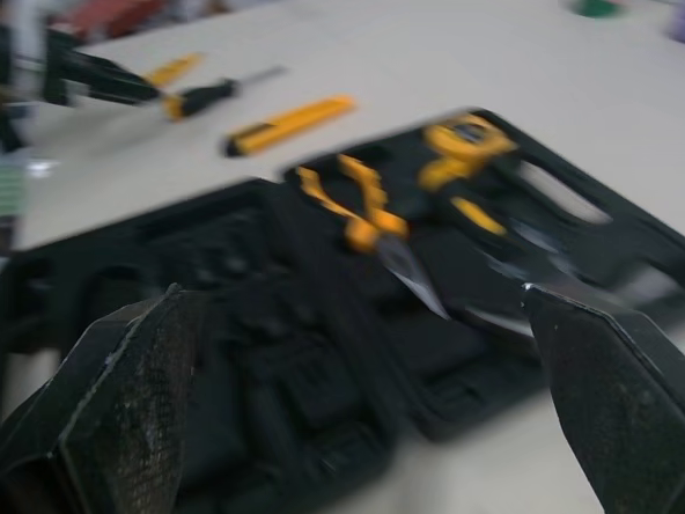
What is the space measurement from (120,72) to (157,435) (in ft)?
1.440

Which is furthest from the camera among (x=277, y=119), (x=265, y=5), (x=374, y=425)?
(x=265, y=5)

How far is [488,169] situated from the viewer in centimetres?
32.1

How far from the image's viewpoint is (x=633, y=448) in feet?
0.211

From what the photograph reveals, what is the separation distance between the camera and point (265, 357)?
23.5cm

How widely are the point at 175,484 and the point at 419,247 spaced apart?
0.696ft

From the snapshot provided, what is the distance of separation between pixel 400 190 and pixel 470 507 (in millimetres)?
195

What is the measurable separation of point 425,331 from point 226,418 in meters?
0.104

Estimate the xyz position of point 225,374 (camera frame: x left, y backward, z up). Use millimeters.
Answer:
(59, -225, -58)

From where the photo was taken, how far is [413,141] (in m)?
0.353

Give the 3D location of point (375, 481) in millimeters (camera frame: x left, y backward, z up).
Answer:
(-13, -181, -90)

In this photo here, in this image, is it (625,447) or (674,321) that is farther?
(674,321)

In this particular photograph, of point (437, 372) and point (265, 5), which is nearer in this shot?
point (437, 372)

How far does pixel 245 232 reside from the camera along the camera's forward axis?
0.304m

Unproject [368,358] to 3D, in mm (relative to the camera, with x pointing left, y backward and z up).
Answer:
(-12, -218, -48)

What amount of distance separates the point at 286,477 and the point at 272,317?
8.4 cm

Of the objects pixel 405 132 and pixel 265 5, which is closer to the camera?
pixel 405 132

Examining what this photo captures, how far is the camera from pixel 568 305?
0.266 feet

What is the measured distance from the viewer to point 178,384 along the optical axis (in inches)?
3.14

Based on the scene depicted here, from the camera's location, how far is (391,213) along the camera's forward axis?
0.295 m

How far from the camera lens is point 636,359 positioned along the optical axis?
0.211 feet

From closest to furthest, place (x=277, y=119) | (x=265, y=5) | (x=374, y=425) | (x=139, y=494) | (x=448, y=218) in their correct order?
(x=139, y=494)
(x=374, y=425)
(x=448, y=218)
(x=277, y=119)
(x=265, y=5)

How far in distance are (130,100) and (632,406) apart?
18.47 inches
